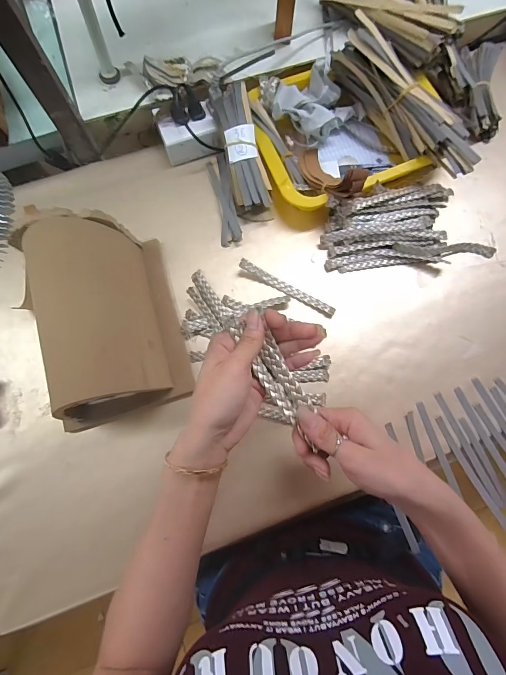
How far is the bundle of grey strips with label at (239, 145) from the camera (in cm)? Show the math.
Edge pixels: (228, 84), (258, 207)
Real span ≈ 16.3 cm
Span in the image = √((258 − 228)² + (207 − 84)²) = 127 px
Focal length ≈ 340 px
Distance = focal length × real span / span in the image = 340 × 16.3 / 127 = 43.6 cm
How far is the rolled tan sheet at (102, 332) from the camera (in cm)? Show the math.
Edge pixels: (31, 205), (88, 429)
Real span ≈ 25.5 cm
Span in the image = √((88 − 31)² + (429 − 205)²) = 231 px
Distance = focal length × real span / span in the image = 340 × 25.5 / 231 = 37.5 cm
